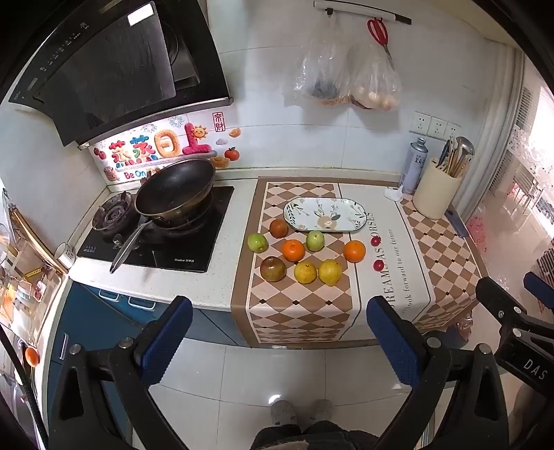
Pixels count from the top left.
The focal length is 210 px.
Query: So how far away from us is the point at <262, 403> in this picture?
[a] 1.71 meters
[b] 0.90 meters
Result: [b]
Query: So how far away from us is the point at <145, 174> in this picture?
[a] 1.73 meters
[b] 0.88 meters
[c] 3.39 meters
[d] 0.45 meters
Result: [b]
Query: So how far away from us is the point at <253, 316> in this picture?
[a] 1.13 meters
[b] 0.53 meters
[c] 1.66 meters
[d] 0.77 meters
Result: [b]
